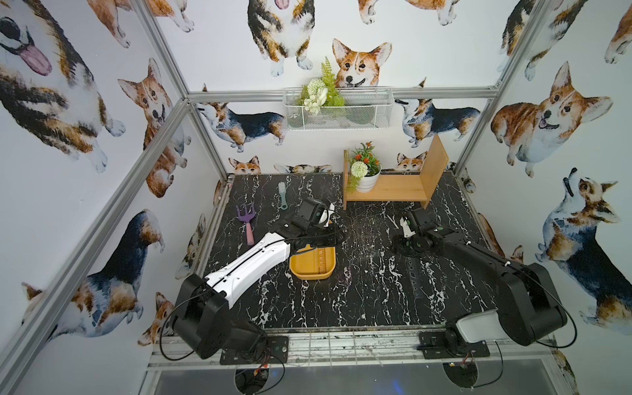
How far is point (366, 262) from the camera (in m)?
0.937
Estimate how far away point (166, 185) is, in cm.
82.8
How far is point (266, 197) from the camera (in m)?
1.157
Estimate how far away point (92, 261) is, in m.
0.529
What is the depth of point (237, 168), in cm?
124.9
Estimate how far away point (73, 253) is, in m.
0.514
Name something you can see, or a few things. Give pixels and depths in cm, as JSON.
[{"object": "purple pink garden fork", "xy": [247, 216], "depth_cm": 108.1}, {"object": "wooden shelf", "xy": [389, 187], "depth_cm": 107.9}, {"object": "green fern white flowers", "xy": [319, 93], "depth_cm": 80.3}, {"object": "white potted plant", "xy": [367, 183], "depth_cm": 98.8}, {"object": "teal cleaning brush", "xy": [282, 186], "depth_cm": 118.0}]
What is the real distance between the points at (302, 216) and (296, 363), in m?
0.455
